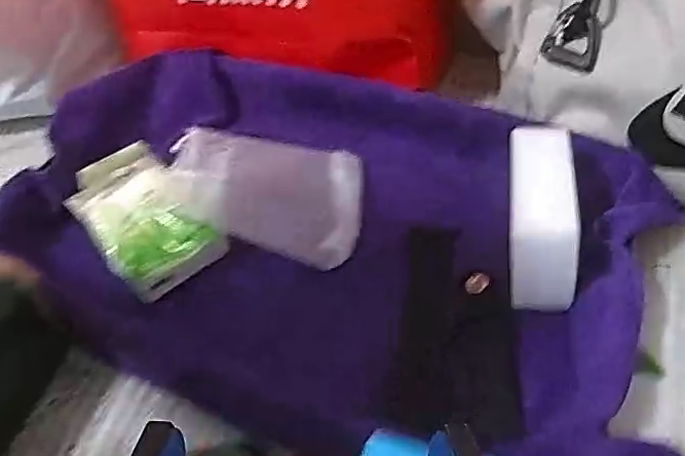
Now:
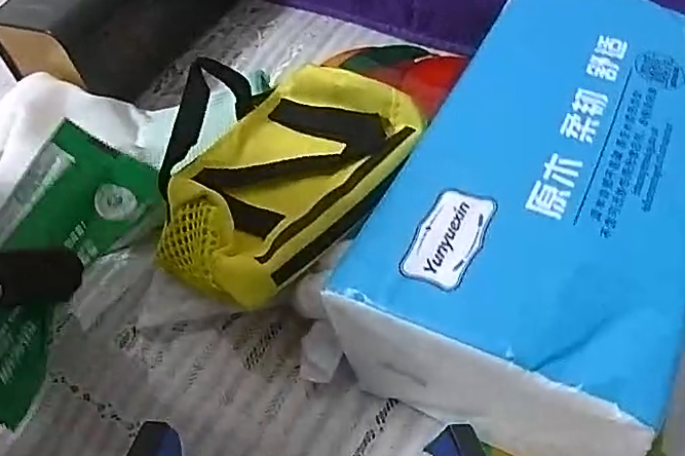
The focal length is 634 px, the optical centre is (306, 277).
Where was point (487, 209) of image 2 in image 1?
out of view
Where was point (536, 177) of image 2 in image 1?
out of view
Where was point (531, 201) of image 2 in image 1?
out of view
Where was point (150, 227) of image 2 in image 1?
out of view
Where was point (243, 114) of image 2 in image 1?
out of view
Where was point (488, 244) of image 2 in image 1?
out of view
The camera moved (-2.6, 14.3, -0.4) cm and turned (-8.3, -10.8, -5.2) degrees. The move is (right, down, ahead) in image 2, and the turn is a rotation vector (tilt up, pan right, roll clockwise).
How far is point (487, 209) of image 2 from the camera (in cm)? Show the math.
In image 1: out of view, so can't triangulate
Depth ≈ 15.2 cm
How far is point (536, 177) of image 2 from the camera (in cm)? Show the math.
In image 1: out of view, so can't triangulate
Depth ≈ 15.3 cm
